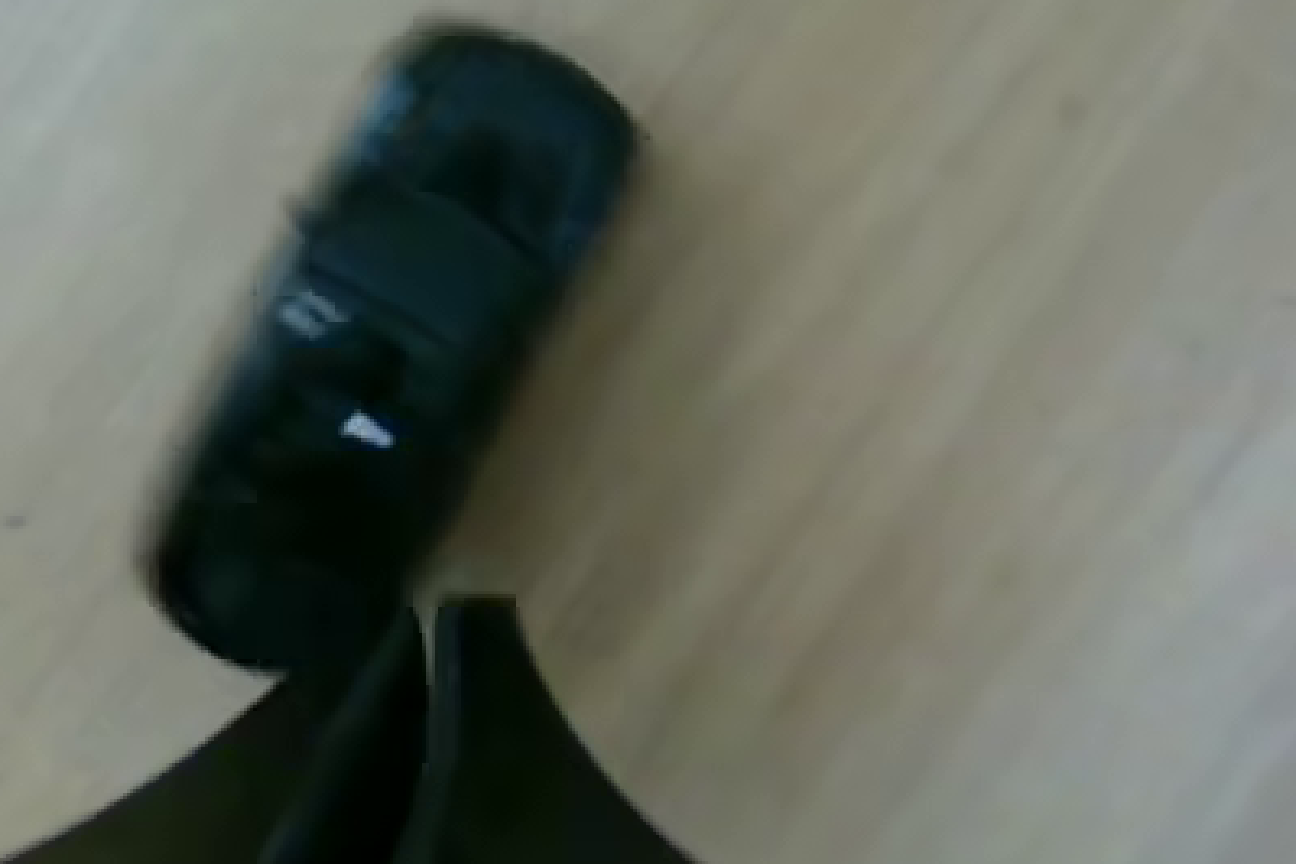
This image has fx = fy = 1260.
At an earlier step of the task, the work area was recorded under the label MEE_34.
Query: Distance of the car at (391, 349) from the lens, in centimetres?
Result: 12.2 cm
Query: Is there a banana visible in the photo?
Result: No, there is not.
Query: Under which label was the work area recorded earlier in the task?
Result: The work area was recorded under the label MEE_34.
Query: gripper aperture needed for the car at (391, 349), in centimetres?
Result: 2.7 cm
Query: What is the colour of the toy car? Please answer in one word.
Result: Black
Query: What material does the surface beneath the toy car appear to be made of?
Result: The surface appears to be made of wood.
